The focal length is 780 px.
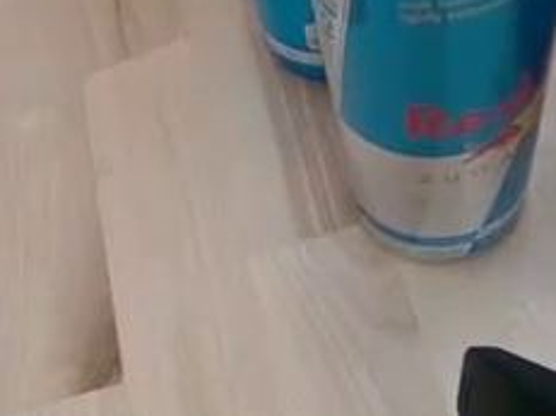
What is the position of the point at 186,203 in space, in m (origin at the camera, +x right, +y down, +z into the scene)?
(-0.033, -0.002, 0.276)

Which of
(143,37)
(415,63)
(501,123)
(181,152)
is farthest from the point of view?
(143,37)

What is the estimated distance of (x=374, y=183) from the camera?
22.0cm

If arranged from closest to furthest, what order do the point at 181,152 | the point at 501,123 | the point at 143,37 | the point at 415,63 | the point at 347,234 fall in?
the point at 415,63, the point at 501,123, the point at 347,234, the point at 181,152, the point at 143,37

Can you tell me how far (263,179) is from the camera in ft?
0.903

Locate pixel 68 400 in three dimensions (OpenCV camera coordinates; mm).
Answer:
(-69, 64, 249)

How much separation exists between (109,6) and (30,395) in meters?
0.167

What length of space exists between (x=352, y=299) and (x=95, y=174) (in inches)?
4.23

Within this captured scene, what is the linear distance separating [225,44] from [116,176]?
6.7 centimetres

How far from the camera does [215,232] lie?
0.881ft

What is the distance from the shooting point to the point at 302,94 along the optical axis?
288mm

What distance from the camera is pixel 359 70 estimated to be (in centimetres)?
17.4

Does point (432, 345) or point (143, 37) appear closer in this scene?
point (432, 345)

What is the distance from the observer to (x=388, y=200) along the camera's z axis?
0.733ft

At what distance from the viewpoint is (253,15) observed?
1.014 ft

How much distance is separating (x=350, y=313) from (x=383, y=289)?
0.013m

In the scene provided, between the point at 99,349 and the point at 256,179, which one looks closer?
the point at 99,349

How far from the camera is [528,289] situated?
24.3cm

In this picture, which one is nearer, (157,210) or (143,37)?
(157,210)

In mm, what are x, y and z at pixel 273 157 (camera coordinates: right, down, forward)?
(-3, -18, 278)

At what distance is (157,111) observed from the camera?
29.6cm

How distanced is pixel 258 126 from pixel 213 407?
0.337 feet
